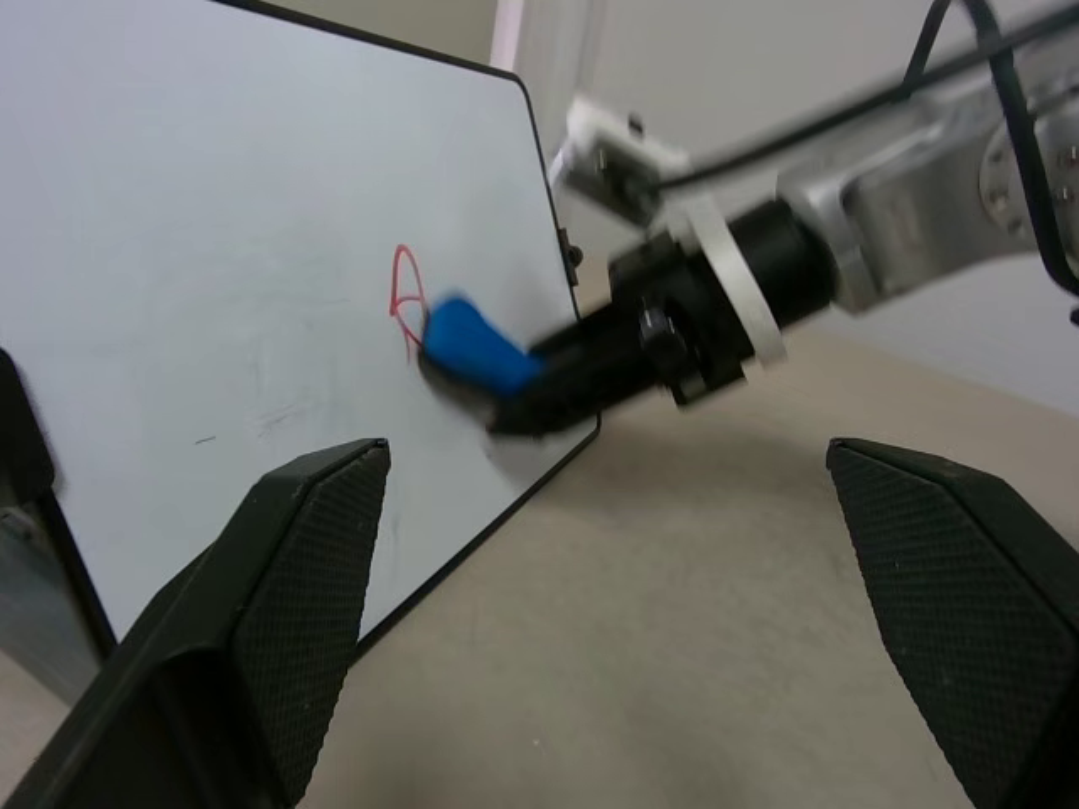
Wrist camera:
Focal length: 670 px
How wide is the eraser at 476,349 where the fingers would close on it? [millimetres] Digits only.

25

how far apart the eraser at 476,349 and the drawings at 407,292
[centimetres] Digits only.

3.3

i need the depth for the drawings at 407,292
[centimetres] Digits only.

24.6

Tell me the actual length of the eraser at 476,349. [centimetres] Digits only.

4.5

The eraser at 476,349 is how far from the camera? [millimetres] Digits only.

251

